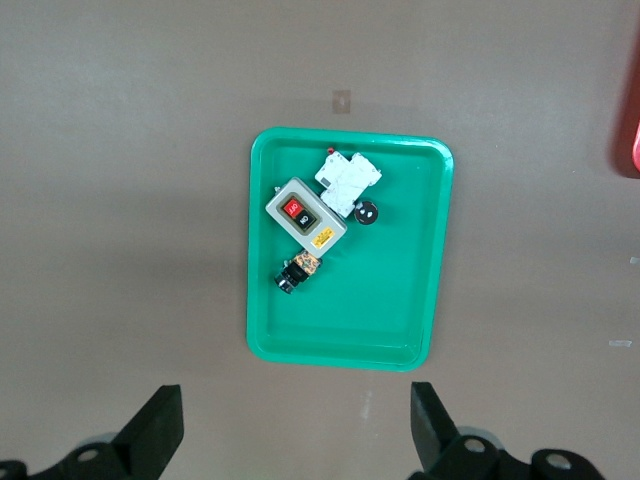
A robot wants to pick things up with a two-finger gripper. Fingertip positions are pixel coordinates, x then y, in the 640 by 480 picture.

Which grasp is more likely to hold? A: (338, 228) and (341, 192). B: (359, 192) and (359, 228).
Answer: B

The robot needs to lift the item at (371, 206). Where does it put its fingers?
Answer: [[347, 217], [382, 202]]

